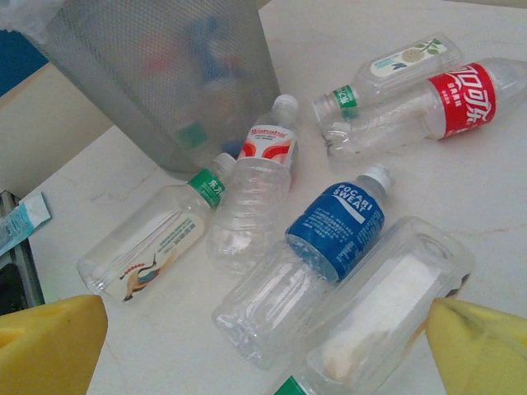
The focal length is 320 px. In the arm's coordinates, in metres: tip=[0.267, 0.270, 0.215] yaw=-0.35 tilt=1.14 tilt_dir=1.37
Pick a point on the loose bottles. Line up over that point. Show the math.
Loose bottles: at (333, 230)
Spot straight below the gripper: (339, 383)
Offset right in the picture ≈ 0.011 m
Offset up in the picture ≈ 0.107 m
Picture right, in the arm's axes = (cos(yaw), sin(yaw)) = (cos(-0.35), sin(-0.35)) = (0.939, -0.343)
Picture up, in the arm's axes = (-sin(yaw), cos(yaw)) = (0.343, 0.939)
Move = offset right × picture right + offset up × picture up = 0.011 × (0.939, -0.343) + 0.107 × (0.343, 0.939) = (0.047, 0.097) m
Goal = tip + move = (0.267, 0.270) + (0.047, 0.097) = (0.314, 0.367) m
Distance to move = √(0.047² + 0.097²) = 0.108 m
Lined up before the move (within 0.02 m)? 0.108 ≥ 0.02, so no
